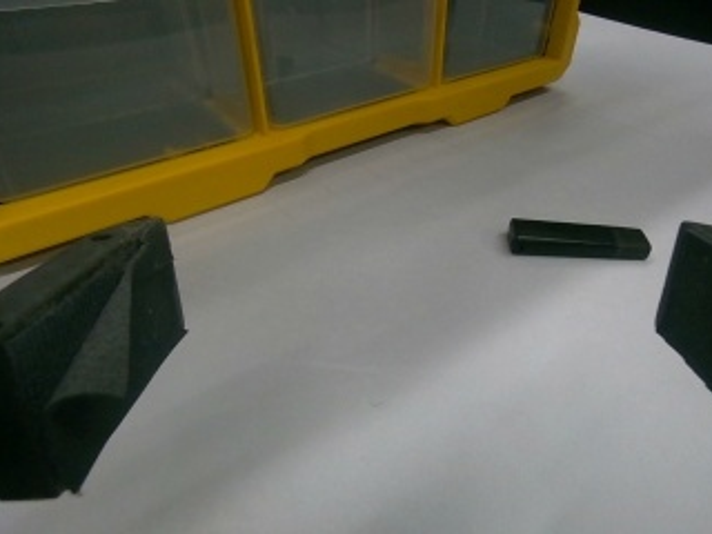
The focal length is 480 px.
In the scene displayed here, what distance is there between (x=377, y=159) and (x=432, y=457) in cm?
19.0

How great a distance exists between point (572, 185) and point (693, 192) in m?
0.067

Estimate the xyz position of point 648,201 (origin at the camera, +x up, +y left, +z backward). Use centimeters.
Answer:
(3.6, -15.8, -24.8)

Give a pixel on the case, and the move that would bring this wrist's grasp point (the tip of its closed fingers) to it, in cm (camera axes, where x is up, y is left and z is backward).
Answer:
(203, 165), offset (4.3, 8.4, -12.5)

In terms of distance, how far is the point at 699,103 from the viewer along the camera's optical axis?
35.3 centimetres

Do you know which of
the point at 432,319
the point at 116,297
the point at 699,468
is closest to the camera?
the point at 116,297

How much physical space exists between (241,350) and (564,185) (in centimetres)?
19.4

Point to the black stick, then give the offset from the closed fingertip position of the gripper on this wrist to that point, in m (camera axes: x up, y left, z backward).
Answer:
(577, 236), offset (0.009, -0.086, -0.102)

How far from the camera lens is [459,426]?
0.488 feet

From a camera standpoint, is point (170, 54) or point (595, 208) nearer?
point (170, 54)

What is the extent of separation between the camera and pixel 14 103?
19.0 cm

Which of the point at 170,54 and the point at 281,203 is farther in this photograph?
the point at 281,203

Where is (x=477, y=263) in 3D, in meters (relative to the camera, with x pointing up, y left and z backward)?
(0.001, -0.054, -0.211)

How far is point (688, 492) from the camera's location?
12.9cm

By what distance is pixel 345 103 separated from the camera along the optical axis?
0.275 m

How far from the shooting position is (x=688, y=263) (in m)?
0.078

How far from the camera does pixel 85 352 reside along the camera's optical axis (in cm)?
6.9

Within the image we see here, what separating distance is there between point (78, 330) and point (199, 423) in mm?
94

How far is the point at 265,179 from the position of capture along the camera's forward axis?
0.254m
